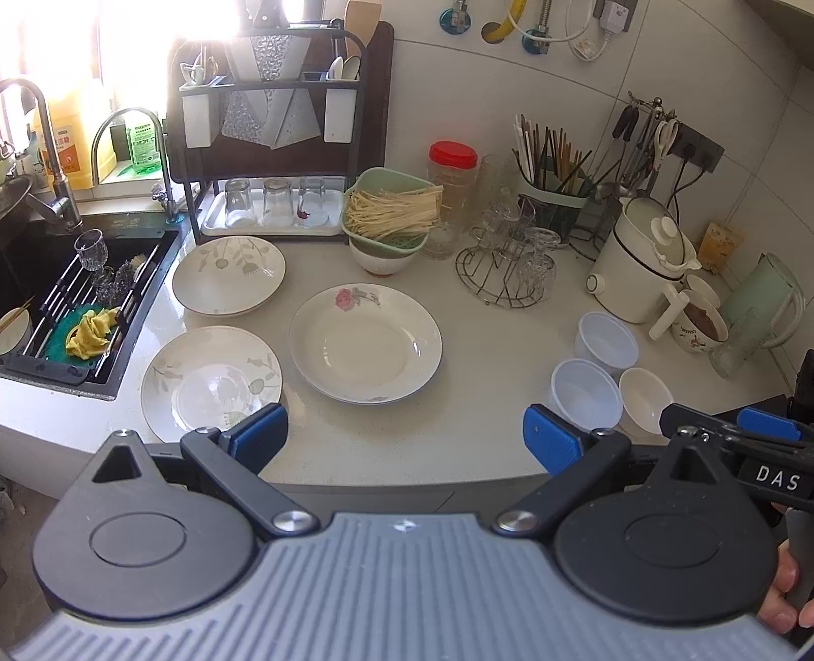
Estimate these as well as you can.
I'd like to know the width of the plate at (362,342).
20.1 cm

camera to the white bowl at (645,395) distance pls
52.8 cm

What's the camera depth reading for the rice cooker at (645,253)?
56.8 cm

